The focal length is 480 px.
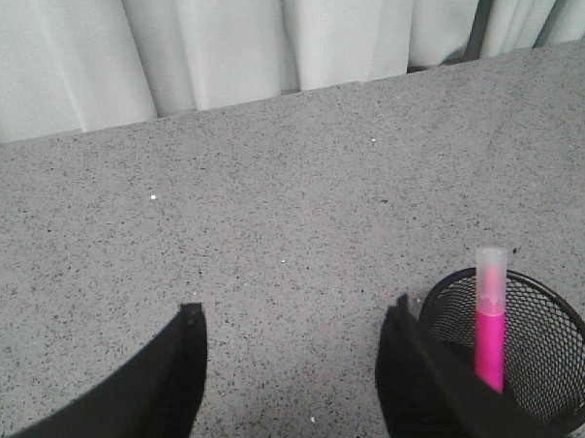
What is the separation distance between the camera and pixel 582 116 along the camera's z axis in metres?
0.501

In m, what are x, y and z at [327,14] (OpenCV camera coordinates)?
(0.033, -0.193, 0.446)

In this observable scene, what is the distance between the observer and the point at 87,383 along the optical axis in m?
0.317

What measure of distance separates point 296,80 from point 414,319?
0.445m

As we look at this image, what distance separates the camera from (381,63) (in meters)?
0.510

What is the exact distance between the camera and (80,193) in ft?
1.350

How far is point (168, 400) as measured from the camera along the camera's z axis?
81 millimetres

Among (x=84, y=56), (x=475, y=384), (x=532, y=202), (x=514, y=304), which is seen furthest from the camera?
(x=532, y=202)

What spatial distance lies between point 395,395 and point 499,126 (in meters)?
0.450

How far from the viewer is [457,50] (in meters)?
0.589

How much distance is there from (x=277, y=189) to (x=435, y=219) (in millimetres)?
140

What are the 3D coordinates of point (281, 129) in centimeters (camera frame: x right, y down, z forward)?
(-1.1, -9.0, 47.2)

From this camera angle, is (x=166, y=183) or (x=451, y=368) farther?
(x=166, y=183)

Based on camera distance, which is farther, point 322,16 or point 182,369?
point 322,16

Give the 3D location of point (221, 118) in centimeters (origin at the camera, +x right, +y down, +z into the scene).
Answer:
(-7.2, -10.1, 47.8)

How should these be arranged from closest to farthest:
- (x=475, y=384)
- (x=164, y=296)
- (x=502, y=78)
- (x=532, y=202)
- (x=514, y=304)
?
(x=475, y=384)
(x=514, y=304)
(x=164, y=296)
(x=532, y=202)
(x=502, y=78)

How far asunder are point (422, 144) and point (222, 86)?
20.5cm

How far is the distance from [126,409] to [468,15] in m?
0.595

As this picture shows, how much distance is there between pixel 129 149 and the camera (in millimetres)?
445

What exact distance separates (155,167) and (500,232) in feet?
1.007

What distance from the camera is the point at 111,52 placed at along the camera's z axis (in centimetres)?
39.6

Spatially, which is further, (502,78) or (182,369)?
(502,78)

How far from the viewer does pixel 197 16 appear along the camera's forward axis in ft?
1.298
